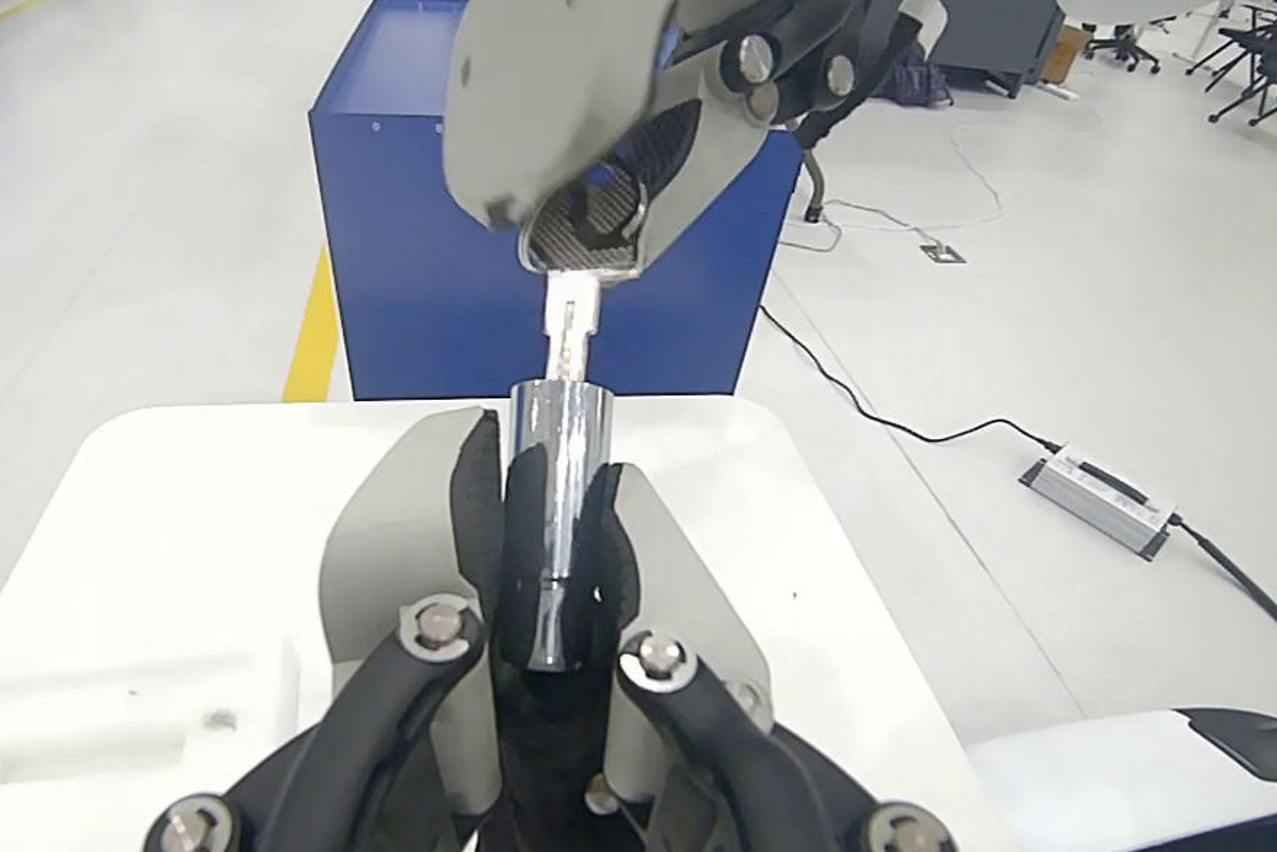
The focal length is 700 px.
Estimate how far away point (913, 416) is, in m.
1.75
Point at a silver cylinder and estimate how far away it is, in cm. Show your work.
Pixel: (564, 418)
Edges: (562, 380), (562, 670)
Apparent span = 670 - 380 = 290 px
Actual span ~ 4.8 cm
Depth = focal length * actual span / apparent span = 700 * 4.8 / 290 = 11.6 cm
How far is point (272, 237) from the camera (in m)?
2.11
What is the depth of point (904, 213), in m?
2.69
